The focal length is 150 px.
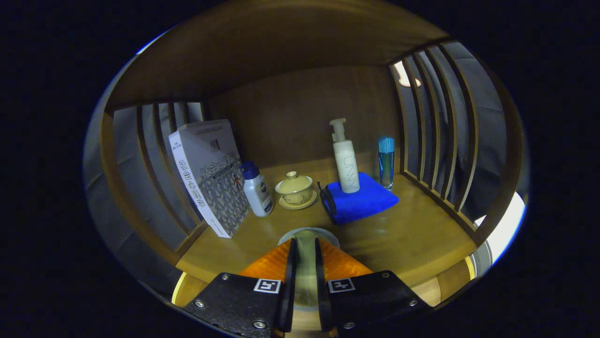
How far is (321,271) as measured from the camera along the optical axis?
0.258ft

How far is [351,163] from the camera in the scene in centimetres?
30.4

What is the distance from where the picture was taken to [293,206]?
1.032 feet

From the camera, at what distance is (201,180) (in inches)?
8.38

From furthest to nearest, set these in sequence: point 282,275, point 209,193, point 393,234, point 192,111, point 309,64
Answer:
1. point 192,111
2. point 309,64
3. point 209,193
4. point 393,234
5. point 282,275

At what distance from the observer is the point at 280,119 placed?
354 millimetres

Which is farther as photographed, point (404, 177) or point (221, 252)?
point (404, 177)

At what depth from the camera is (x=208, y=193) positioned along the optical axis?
0.738ft

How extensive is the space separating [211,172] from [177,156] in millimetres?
74

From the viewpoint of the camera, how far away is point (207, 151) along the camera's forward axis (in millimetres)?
235

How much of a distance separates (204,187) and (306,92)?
32.1 centimetres

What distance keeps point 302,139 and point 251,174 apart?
167 millimetres

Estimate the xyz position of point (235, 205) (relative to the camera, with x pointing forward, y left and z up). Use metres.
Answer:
(0.295, 0.145, -0.073)

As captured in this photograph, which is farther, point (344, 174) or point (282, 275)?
point (344, 174)

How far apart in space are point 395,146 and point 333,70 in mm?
280

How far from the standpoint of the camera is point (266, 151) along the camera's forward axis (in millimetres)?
392

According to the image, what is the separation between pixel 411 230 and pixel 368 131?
0.281m

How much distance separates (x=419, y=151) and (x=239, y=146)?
0.452m

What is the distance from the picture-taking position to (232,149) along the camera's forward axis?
31.8 cm

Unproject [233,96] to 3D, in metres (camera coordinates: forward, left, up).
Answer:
(0.331, 0.191, 0.243)

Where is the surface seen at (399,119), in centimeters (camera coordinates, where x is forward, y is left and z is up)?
(31.8, -24.7, 16.6)

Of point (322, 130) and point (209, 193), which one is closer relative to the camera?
point (209, 193)

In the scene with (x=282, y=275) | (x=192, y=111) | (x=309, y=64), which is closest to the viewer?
(x=282, y=275)
